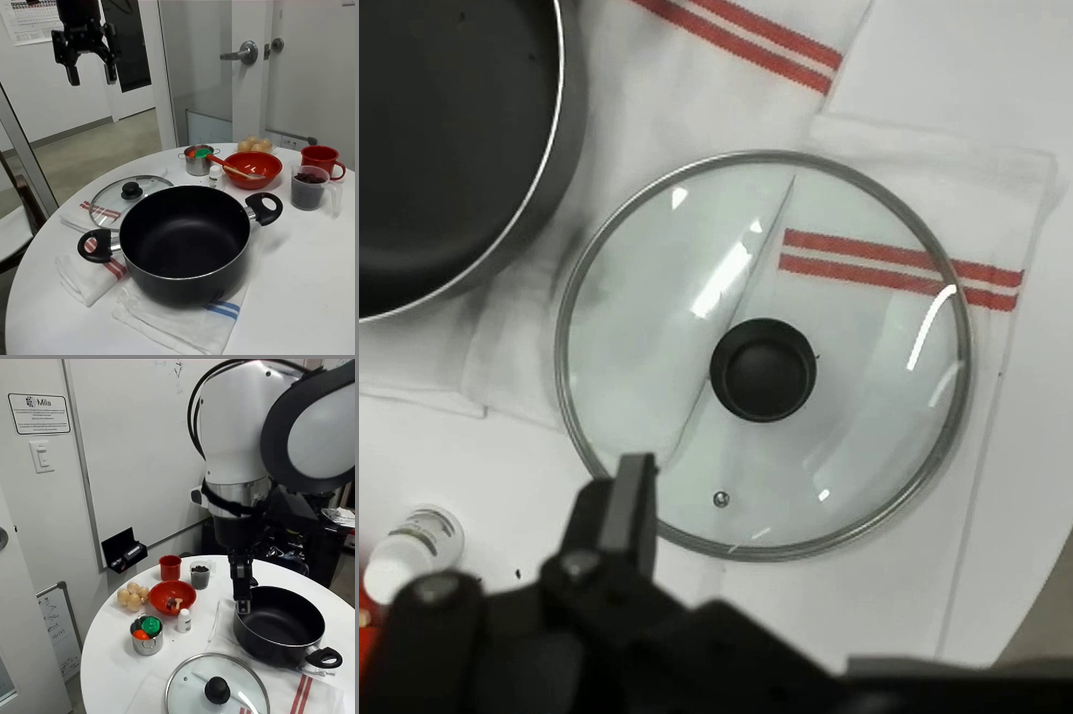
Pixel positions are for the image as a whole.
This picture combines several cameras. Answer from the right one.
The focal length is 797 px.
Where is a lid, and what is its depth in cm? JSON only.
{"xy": [763, 368], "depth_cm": 44.0}
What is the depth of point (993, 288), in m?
0.48
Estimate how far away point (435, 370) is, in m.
0.49
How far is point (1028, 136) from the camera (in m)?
0.46
